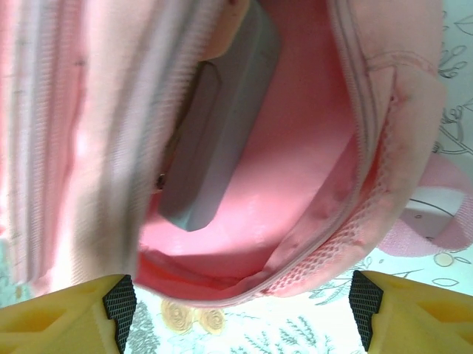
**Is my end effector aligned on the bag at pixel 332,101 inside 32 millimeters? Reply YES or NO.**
NO

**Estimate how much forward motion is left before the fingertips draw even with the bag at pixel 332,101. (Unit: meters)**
0.104 meters

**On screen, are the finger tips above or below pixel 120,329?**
above

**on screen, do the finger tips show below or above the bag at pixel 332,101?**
below

